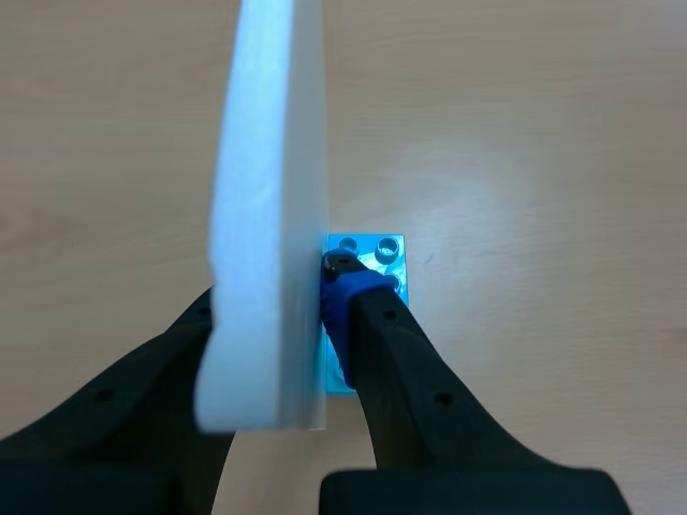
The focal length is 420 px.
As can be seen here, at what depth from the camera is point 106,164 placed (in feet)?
0.777

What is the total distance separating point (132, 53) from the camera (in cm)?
27.0

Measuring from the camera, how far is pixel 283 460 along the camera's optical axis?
0.585 ft

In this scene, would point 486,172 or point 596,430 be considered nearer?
point 596,430

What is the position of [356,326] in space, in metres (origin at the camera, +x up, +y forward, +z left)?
(-0.017, 0.101, -0.002)

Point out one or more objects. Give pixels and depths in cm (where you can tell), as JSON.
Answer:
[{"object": "blue brick", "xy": [370, 256]}, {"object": "card", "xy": [269, 193], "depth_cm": 7.1}]

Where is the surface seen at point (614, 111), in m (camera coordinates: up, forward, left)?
(0.086, 0.247, -0.157)

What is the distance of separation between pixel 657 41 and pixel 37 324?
15.59 inches

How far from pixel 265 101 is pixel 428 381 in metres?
0.055

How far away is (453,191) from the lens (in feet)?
0.749

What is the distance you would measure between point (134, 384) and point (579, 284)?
0.669ft

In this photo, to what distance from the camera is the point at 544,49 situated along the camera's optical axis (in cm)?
26.6

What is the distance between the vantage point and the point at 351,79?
259 millimetres

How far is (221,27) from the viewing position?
278 millimetres

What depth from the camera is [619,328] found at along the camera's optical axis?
0.199 metres

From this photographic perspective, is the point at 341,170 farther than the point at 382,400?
Yes

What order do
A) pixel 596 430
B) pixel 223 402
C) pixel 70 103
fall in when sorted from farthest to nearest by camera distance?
pixel 70 103, pixel 596 430, pixel 223 402

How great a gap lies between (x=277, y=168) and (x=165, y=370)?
0.040m
